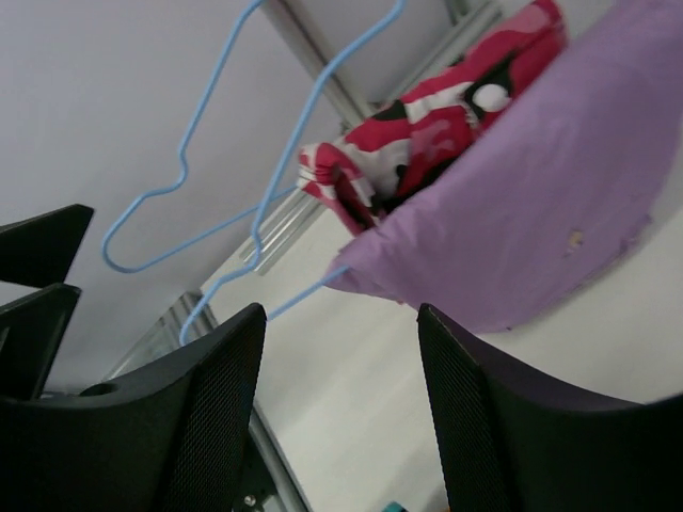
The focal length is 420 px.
point column 350, row 442 range from camera: 54 cm
point column 477, row 430-point column 137, row 300 closer to camera: point column 477, row 430
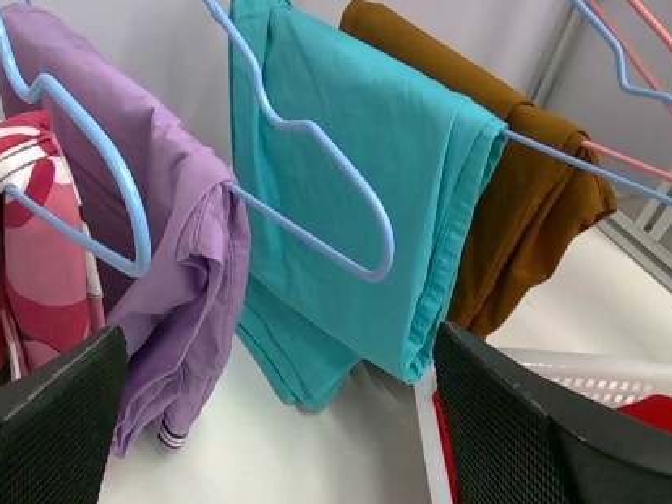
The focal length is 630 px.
point column 449, row 114 range from camera: 39 cm
point column 651, row 175-point column 4, row 439 closer to camera: point column 4, row 439
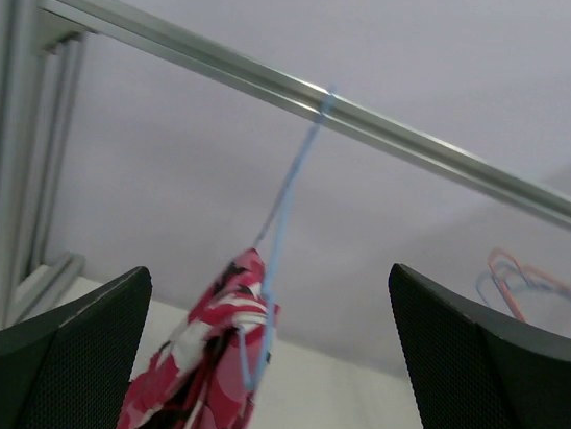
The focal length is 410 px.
point column 30, row 149 range from camera: 41 cm
point column 101, row 420-point column 51, row 171 closer to camera: point column 101, row 420
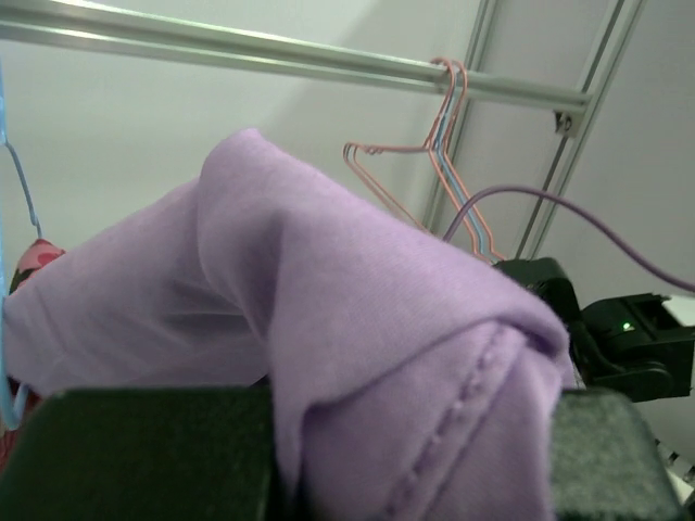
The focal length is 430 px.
point column 613, row 216 range from camera: 76 cm
point column 623, row 42-point column 146, row 42 closer to camera: point column 146, row 42
